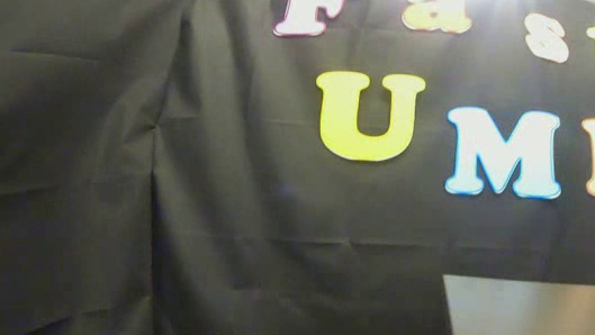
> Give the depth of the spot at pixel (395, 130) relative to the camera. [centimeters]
107.7 centimetres
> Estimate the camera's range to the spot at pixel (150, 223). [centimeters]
103.4 centimetres
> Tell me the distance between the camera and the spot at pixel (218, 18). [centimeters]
111.0 centimetres
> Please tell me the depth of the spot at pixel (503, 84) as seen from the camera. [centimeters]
101.4 centimetres
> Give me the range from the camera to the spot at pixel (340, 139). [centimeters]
110.0 centimetres
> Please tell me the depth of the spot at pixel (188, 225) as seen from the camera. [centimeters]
106.6 centimetres
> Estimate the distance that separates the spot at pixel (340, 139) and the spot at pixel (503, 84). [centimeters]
55.4 centimetres
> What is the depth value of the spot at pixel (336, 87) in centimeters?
111.1 centimetres
